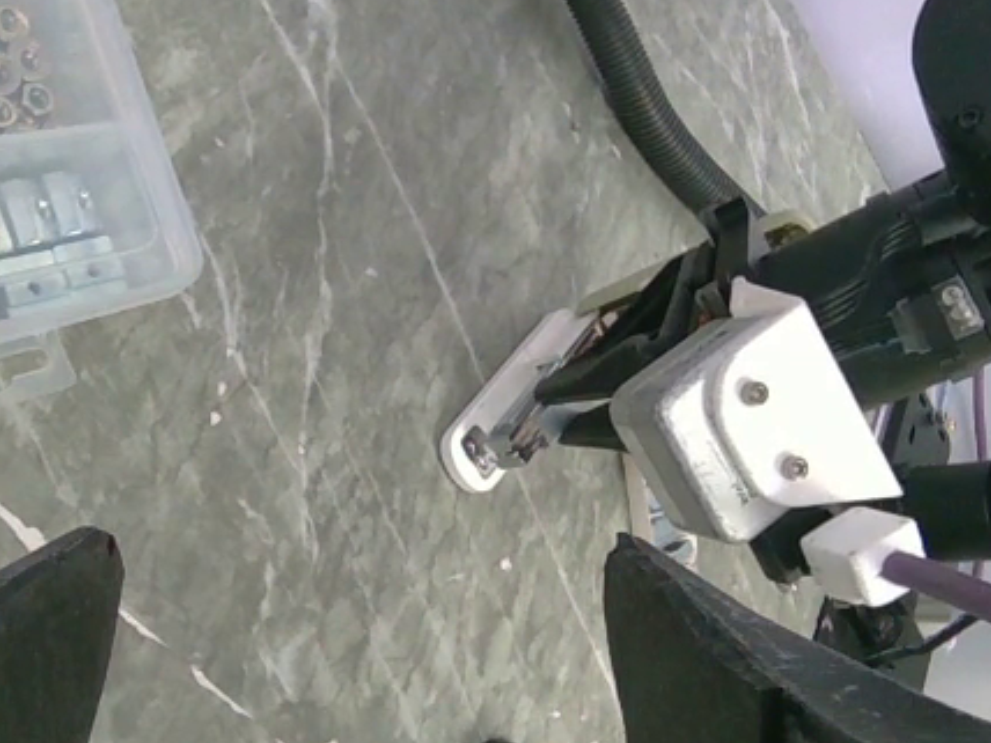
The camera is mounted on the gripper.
Question: Does reaching the black corrugated hose @ (x=684, y=165) mean moving the hand left or right?
Answer: With the gripper as reference, the black corrugated hose @ (x=684, y=165) sits to the right.

Question: find the forward offset of the black corrugated hose @ (x=684, y=165) from the fingertips along the approach axis
I need it in cm.
Answer: Along the tool axis, the black corrugated hose @ (x=684, y=165) sits beyond the tool tip by 35.5 cm.

